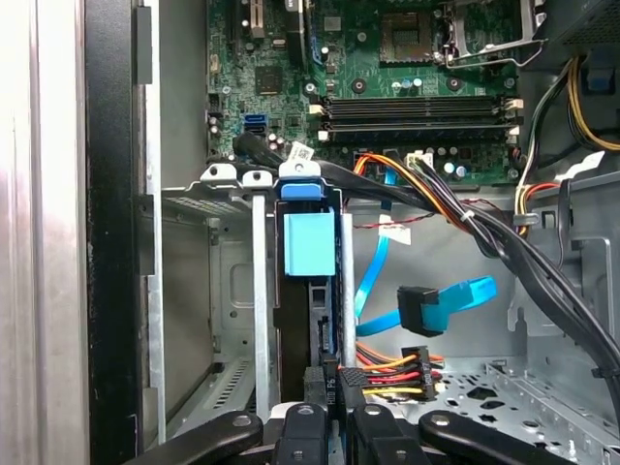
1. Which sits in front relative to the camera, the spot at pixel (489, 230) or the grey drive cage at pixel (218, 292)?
spot at pixel (489, 230)
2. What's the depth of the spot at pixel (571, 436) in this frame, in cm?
19.6
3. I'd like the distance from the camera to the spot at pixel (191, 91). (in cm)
26.1
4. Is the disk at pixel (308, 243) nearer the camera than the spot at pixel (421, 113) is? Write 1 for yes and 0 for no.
1
